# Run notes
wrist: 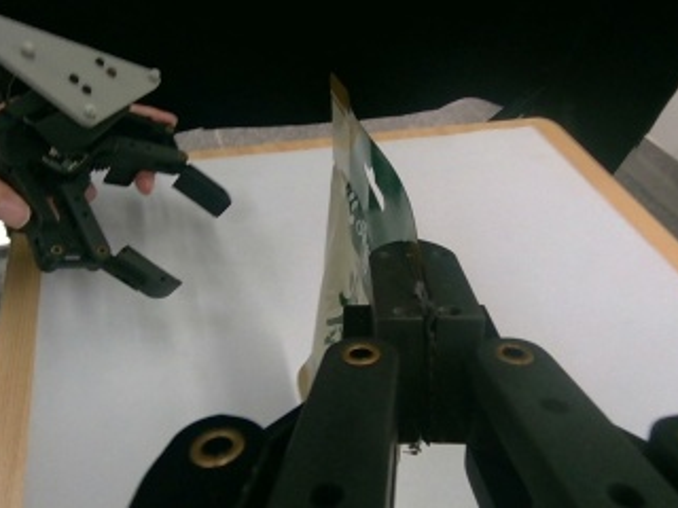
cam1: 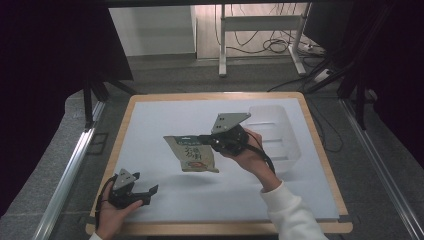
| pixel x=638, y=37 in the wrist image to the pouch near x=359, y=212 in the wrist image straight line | 134.9 centimeters |
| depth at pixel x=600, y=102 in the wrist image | 128.0 centimeters |
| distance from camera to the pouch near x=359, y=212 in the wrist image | 14.9 centimeters |
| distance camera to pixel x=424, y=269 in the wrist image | 10.0 centimeters |
